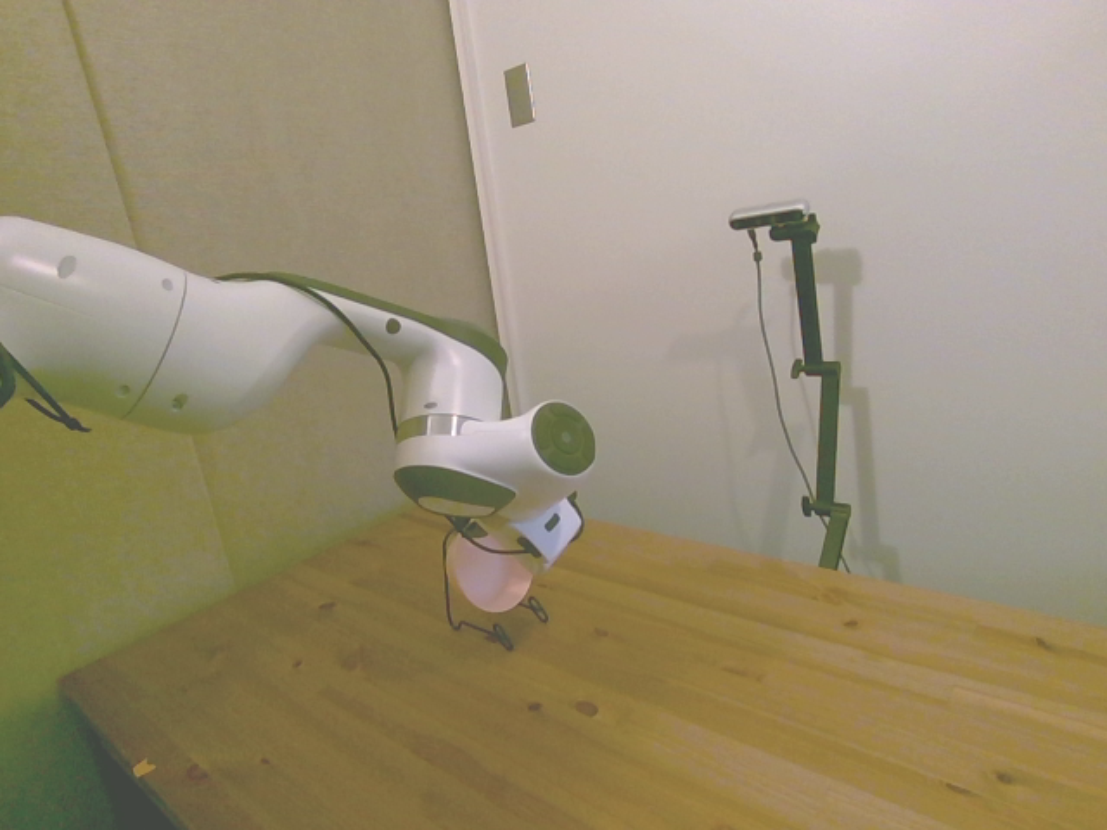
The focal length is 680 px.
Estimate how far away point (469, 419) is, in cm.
59.9
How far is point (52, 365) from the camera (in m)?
0.39
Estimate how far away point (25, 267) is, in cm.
37.7
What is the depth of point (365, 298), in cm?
57.1
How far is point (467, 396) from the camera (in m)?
0.61
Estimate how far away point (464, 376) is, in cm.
61.5
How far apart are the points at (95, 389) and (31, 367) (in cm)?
3.4
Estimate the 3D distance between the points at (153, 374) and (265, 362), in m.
0.07
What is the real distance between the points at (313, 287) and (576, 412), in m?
0.24
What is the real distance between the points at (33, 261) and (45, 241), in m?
0.02
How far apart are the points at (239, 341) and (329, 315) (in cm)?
9.3
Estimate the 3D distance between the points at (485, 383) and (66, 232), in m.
0.33
